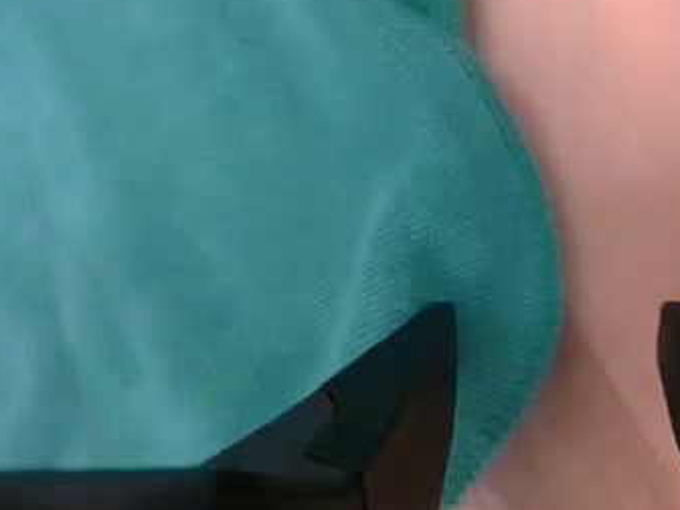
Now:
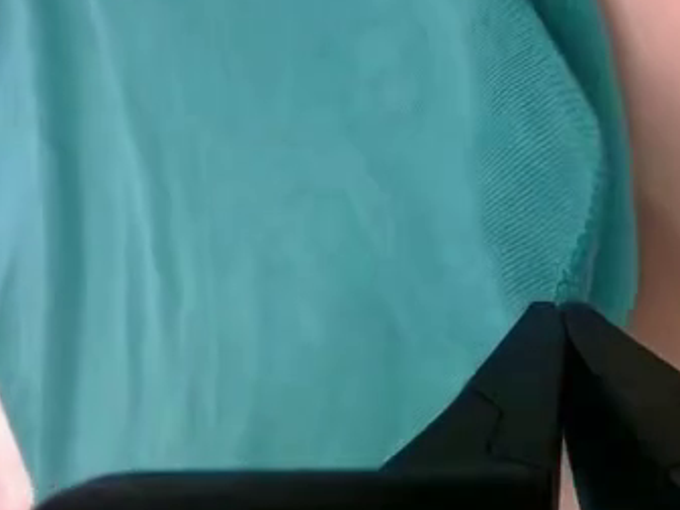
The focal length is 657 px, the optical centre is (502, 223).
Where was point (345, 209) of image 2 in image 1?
[34, 106]
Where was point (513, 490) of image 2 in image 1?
on the gripper
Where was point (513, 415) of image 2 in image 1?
on the gripper
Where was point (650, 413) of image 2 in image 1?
on the gripper
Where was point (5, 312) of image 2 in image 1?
out of view
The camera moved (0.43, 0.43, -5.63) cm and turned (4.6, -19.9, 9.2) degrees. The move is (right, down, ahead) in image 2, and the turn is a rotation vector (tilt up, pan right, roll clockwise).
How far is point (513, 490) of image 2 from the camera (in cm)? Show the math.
In image 1: it moves with the camera, so can't triangulate
Estimated depth: about 3.4 cm
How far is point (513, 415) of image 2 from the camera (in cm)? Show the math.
In image 1: it moves with the camera, so can't triangulate
Estimated depth: about 6.6 cm
